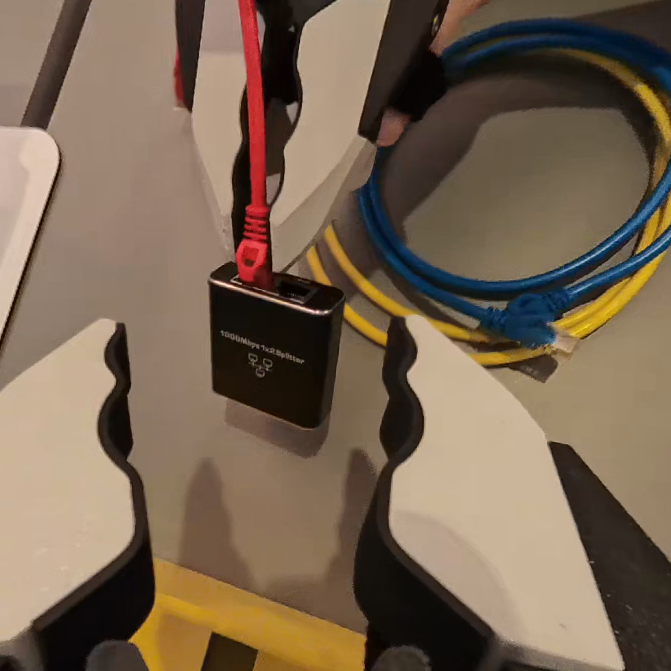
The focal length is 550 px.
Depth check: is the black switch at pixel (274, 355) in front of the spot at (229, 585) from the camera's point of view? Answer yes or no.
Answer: yes
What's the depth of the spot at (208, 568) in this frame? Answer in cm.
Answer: Maybe 26.5 centimeters.
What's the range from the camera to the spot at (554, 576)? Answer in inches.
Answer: About 2.8 inches from the camera.
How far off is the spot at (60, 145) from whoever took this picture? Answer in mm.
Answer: I'd say 355 millimeters.
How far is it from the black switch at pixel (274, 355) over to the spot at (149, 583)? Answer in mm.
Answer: Estimated: 143 millimeters.
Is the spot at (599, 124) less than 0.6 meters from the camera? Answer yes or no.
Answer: yes
